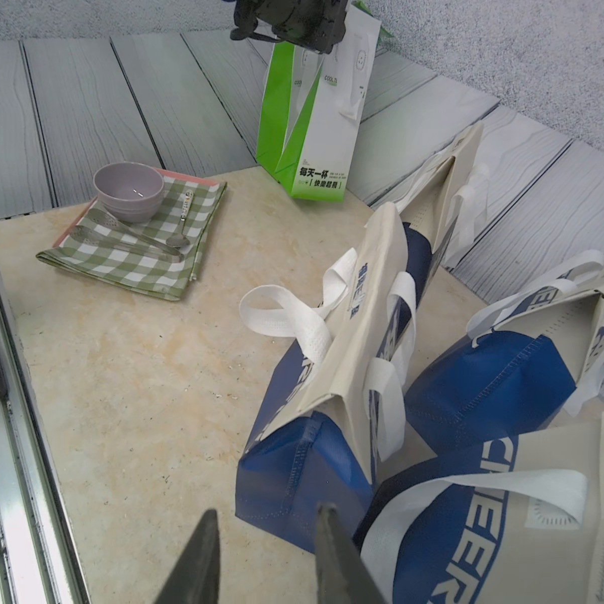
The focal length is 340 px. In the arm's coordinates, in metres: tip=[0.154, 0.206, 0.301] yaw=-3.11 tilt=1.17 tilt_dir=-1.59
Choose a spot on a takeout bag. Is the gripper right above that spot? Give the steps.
Takeout bag: pixel (305, 476)
Spot straight below the gripper: (235, 594)
Error right in the image ≈ 0.039 m
Error up in the image ≈ 0.052 m
Image right, in the arm's axes = (cos(yaw), sin(yaw)) = (cos(-3.11), sin(-3.11)) = (-1.000, -0.032)
Image up, in the arm's axes = (-sin(yaw), cos(yaw)) = (0.032, -1.000)
Move = error right × image right + error up × image up = 0.039 × (-1.000, -0.032) + 0.052 × (0.032, -1.000) = (-0.037, -0.053) m
Goal = tip + move = (0.154, 0.206) + (-0.037, -0.053) = (0.117, 0.153) m
Length of the move = √((-0.037)² + (-0.053)²) = 0.065 m
Lined up (within 0.02 m)? 0.065 ≥ 0.02, so no
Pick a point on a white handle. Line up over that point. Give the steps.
White handle: pixel (560, 487)
Spot straight below the gripper: (235, 594)
Error right in the image ≈ 0.166 m
Error up in the image ≈ 0.033 m
Image right, in the arm's axes = (cos(yaw), sin(yaw)) = (cos(-3.11), sin(-3.11)) = (-1.000, -0.032)
Image up, in the arm's axes = (-sin(yaw), cos(yaw)) = (0.032, -1.000)
Move = error right × image right + error up × image up = 0.166 × (-1.000, -0.032) + 0.033 × (0.032, -1.000) = (-0.165, -0.038) m
Goal = tip + move = (0.154, 0.206) + (-0.165, -0.038) = (-0.011, 0.168) m
Length of the move = √((-0.165)² + (-0.038)²) = 0.169 m
Lined up before the move (within 0.02 m)? 0.169 ≥ 0.02, so no
